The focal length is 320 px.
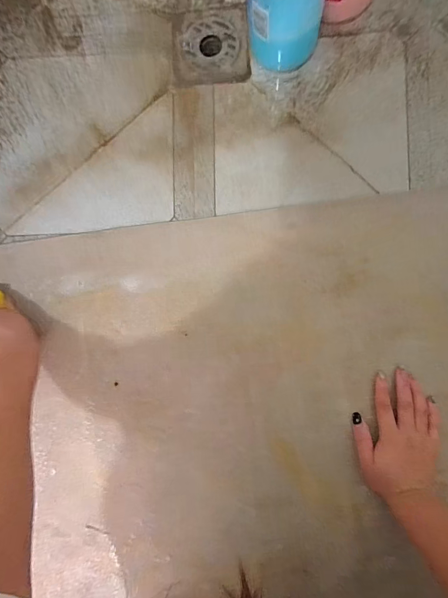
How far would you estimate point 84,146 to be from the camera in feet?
1.50

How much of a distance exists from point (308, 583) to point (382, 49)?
0.68 metres

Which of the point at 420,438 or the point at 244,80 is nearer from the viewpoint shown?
the point at 420,438

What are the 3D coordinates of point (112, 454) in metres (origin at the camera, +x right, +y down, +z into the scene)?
(-0.141, 0.199, 0.413)

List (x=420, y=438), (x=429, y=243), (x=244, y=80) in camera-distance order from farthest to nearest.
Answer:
(x=244, y=80)
(x=429, y=243)
(x=420, y=438)

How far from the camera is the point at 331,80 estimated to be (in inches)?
16.89

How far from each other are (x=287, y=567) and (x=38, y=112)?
674mm

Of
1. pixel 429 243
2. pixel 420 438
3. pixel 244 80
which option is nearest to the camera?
pixel 420 438

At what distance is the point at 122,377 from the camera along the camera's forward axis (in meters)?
0.42

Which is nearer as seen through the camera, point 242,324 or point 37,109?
point 242,324

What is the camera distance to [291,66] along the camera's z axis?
438mm

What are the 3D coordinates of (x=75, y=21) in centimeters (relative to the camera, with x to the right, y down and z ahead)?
(-20.4, -38.1, 47.3)

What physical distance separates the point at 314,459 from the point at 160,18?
0.61 m

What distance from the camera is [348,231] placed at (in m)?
0.41

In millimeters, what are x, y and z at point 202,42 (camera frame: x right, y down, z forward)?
(-28, -345, 456)

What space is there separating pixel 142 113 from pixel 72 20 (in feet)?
0.55

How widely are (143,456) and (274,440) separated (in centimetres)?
16.7

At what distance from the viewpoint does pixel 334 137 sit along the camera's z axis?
423mm

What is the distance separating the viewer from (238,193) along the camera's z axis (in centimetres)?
42.8

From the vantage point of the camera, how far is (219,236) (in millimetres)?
421

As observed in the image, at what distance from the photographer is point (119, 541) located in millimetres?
408

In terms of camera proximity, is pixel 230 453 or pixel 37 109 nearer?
pixel 230 453

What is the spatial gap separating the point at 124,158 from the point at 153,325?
22.9 cm
